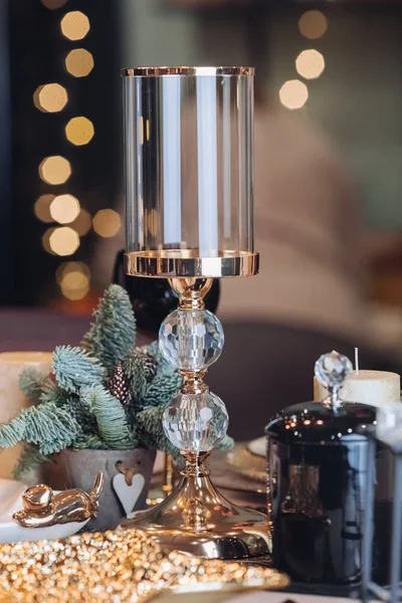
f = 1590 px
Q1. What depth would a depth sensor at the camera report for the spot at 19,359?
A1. approximately 1.51 metres

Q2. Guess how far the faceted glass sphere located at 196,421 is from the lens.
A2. approximately 1.36 metres

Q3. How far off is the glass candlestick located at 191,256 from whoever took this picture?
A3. approximately 1.37 metres

